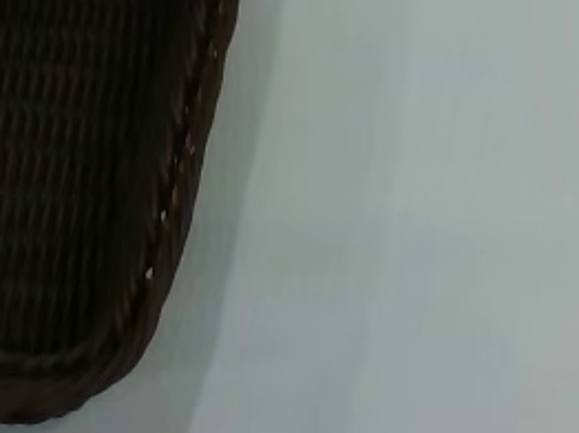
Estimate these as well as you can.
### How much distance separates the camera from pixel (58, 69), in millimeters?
~562 millimeters

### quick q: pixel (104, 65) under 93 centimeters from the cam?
yes

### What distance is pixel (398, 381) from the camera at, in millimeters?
~505 millimeters

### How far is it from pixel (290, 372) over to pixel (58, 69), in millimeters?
~165 millimeters

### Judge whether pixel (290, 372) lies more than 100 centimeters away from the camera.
no

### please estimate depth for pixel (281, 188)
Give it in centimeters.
~54.6 centimeters

